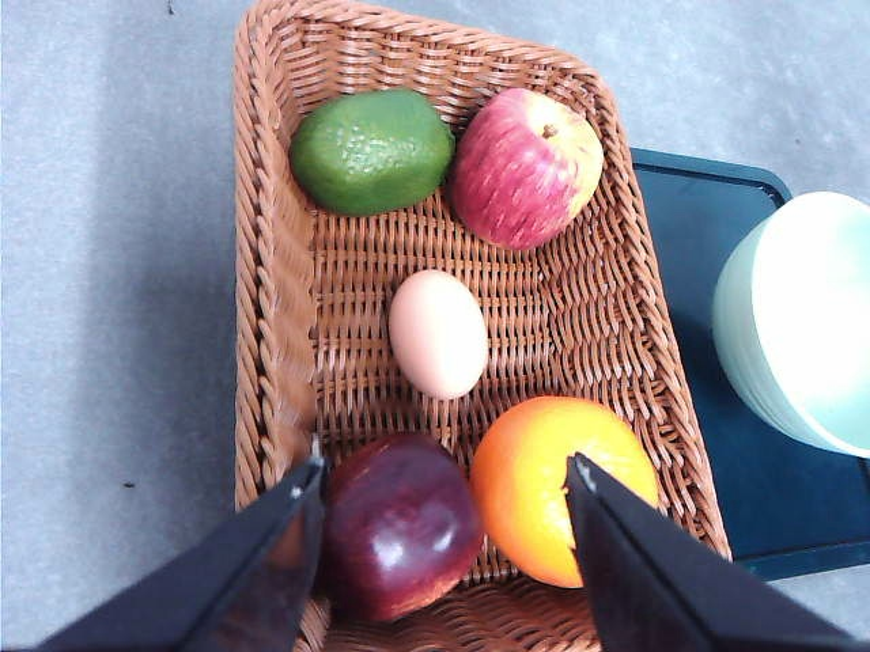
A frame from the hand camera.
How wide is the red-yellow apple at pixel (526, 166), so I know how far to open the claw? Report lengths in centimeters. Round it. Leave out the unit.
7
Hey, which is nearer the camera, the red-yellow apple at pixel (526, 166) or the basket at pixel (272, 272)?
basket
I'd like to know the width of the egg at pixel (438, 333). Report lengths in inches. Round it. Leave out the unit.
2
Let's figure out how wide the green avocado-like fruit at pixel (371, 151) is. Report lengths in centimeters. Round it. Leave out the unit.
5
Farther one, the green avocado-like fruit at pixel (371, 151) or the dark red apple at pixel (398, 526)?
green avocado-like fruit
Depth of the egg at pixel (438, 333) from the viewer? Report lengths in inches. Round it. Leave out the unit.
11
